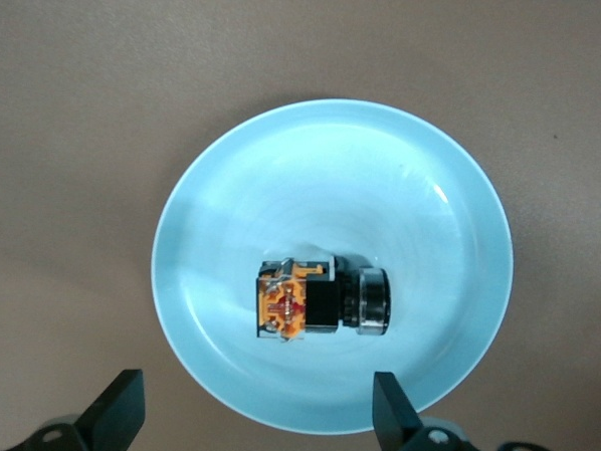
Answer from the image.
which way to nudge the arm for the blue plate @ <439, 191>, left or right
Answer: My answer: right.
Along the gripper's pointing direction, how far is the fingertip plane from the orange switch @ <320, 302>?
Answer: 31 mm.
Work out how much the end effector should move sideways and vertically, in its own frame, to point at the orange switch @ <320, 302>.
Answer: You'd move 29 mm right and 31 mm up.
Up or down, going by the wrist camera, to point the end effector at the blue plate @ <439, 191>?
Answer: It's up.
